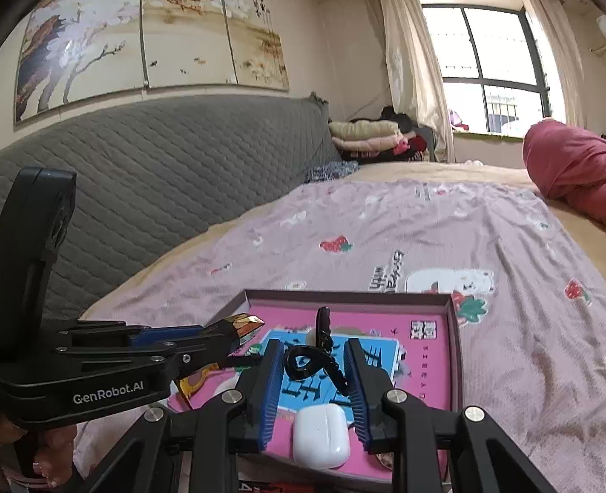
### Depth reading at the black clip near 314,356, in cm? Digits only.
10.6

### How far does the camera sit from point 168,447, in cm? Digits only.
5.3

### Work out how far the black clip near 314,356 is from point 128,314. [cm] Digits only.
47.9

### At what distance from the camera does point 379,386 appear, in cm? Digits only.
7.9

